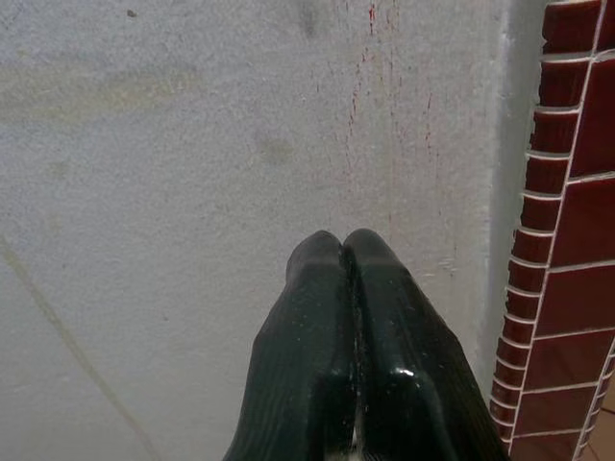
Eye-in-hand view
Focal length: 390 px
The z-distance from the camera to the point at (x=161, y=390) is 32.8 centimeters.
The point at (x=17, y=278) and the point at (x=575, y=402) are 38.7 centimeters apart.
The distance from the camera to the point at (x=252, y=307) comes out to 27.3 centimeters.
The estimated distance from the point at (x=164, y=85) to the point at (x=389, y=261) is 16.8 centimeters.
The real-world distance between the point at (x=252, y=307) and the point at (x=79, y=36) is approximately 18.5 centimeters.
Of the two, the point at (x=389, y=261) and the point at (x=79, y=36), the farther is the point at (x=79, y=36).
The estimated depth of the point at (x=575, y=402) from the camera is 26.0 centimeters.
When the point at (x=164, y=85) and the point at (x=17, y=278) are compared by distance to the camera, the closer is the point at (x=164, y=85).
